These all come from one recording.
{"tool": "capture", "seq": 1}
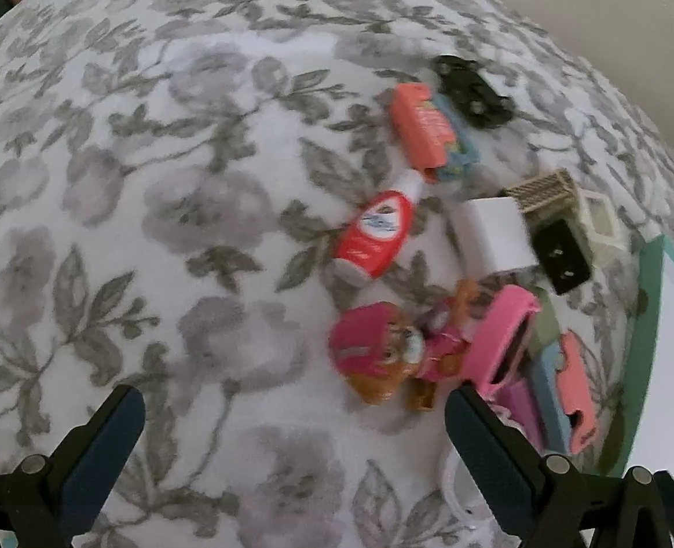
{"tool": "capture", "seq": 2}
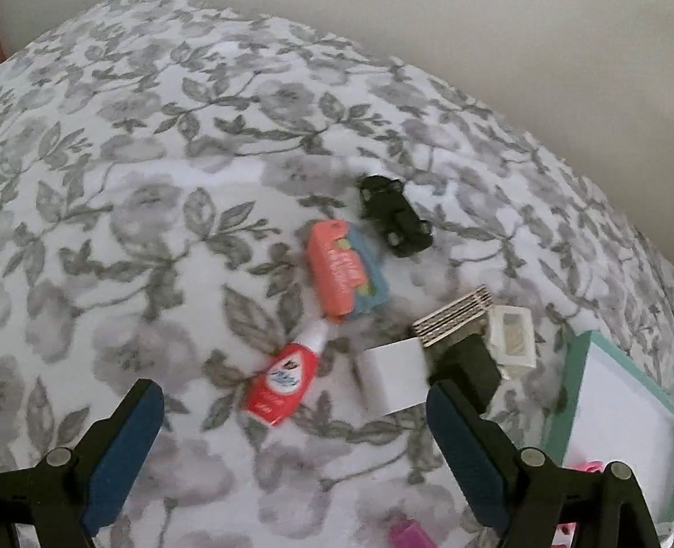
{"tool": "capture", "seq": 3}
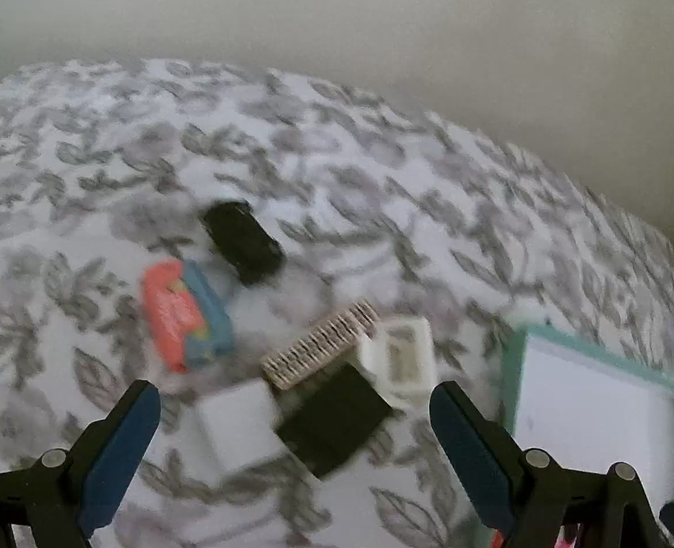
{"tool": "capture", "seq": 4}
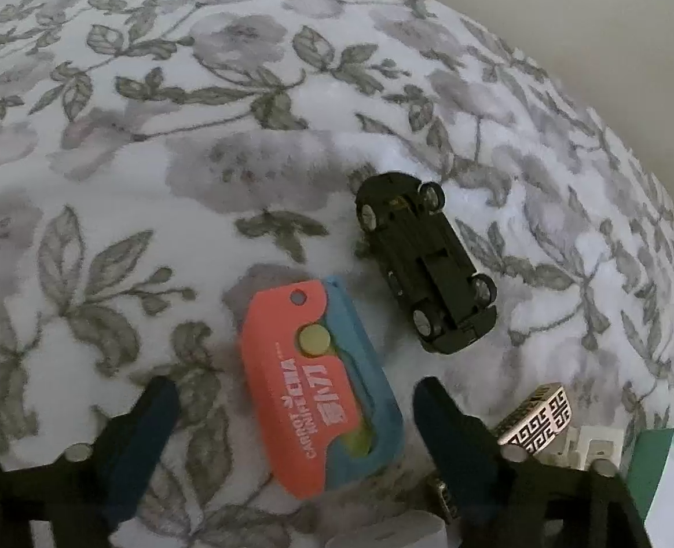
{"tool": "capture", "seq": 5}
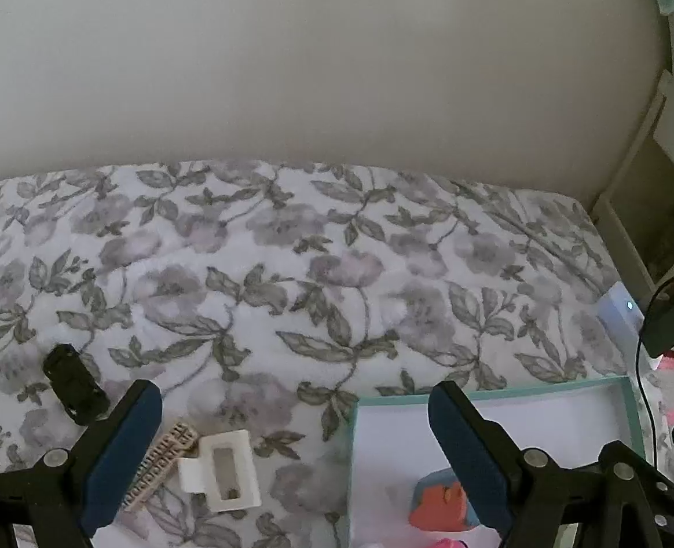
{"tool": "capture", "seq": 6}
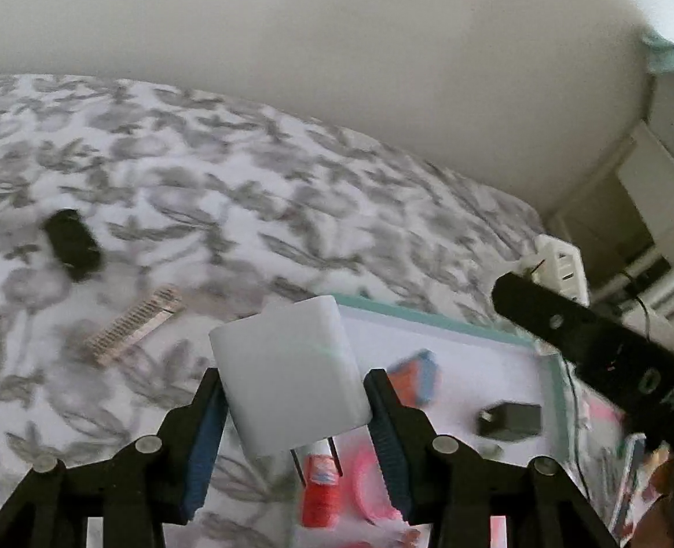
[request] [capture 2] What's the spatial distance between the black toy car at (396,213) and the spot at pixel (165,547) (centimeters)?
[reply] About 28.2 cm.
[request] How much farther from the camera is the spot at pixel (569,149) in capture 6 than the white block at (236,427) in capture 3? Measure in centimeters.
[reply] 35.1 cm.
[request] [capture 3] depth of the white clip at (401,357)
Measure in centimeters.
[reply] About 20.3 cm.
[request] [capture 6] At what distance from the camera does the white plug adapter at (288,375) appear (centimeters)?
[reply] About 9.8 cm.
